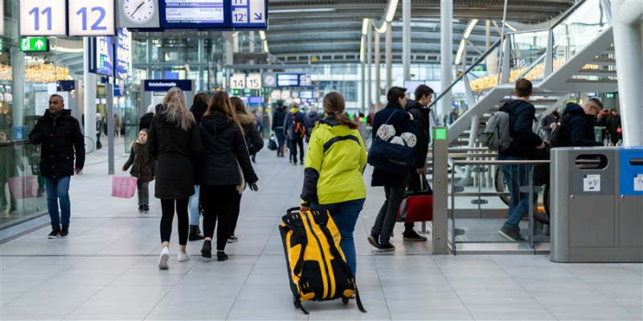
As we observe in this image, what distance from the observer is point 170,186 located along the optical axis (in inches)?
299

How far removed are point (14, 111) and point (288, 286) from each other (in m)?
5.52

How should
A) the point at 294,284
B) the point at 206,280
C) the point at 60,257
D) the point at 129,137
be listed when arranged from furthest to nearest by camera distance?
1. the point at 129,137
2. the point at 60,257
3. the point at 206,280
4. the point at 294,284

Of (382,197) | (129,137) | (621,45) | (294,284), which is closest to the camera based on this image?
(294,284)

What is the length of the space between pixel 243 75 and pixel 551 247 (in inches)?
1482

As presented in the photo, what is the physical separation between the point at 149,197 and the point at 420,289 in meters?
8.83

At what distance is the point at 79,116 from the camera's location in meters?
18.8

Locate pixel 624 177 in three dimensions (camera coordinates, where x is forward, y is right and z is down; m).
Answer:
(7.72, 2.81, 0.16)

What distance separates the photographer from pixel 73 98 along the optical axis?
64.0 feet

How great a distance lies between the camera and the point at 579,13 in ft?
45.0

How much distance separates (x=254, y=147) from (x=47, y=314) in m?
4.35

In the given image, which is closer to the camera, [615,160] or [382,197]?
[615,160]

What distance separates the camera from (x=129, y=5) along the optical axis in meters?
11.7

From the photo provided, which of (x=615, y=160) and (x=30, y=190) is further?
(x=30, y=190)

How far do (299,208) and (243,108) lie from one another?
11.8 ft

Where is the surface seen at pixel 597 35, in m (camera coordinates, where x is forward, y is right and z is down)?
(12.95, 4.30, -1.94)

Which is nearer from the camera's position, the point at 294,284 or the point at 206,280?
the point at 294,284

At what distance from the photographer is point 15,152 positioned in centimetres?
1044

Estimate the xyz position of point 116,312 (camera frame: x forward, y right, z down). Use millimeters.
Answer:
(5832, -1433, 1067)

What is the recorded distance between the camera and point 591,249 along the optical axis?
7711 mm

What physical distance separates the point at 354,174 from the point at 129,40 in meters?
17.0

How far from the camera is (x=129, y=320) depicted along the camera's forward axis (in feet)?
18.4

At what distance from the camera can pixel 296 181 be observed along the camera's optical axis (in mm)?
17859
